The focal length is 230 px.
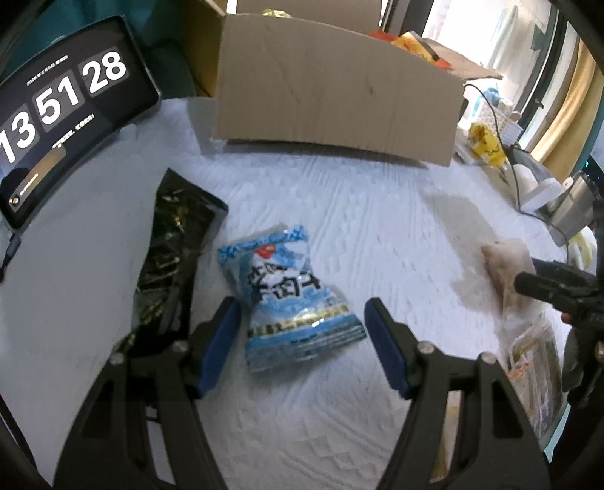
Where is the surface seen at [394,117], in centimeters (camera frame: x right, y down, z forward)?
(8.8, -11.9, 18.0)

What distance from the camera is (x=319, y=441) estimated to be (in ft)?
0.285

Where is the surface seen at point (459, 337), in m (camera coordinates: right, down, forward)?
(0.119, 0.070, 0.133)

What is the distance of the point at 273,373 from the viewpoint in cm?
10.6

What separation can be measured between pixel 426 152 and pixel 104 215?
0.314 metres

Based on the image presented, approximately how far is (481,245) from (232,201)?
0.828ft

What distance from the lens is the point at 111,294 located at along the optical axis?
0.106 m

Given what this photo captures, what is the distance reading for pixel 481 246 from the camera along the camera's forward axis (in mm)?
194

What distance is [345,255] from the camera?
0.157 m

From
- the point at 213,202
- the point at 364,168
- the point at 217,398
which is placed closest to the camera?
the point at 217,398

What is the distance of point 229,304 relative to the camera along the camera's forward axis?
0.104m

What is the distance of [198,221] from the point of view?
12.0 centimetres

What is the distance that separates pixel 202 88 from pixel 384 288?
400 millimetres

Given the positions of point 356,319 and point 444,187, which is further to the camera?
point 444,187

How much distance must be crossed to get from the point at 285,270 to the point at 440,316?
12.0cm

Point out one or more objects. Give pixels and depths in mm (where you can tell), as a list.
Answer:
- blue-and-white snack packet (290, 297): 108 mm
- white-covered bench (377, 225): 180 mm
- pale clear-wrapped snack bag (506, 264)

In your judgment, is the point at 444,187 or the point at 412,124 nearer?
the point at 412,124

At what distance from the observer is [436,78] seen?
161 millimetres
